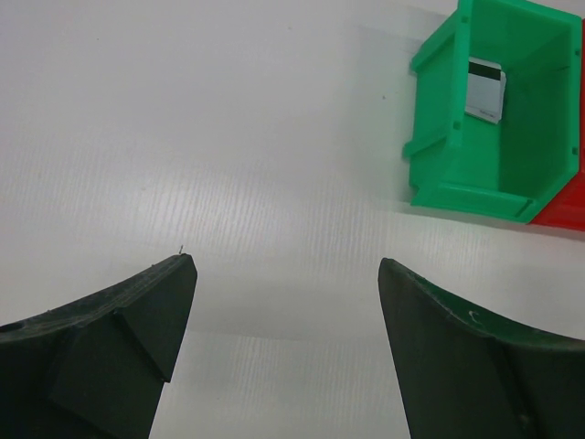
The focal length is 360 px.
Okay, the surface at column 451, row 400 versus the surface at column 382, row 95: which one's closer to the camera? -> the surface at column 451, row 400
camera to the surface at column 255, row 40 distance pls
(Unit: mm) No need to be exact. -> about 325 mm
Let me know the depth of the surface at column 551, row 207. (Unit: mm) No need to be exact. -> about 306 mm
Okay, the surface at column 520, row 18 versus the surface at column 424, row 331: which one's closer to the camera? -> the surface at column 424, row 331
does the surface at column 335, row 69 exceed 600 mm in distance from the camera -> no
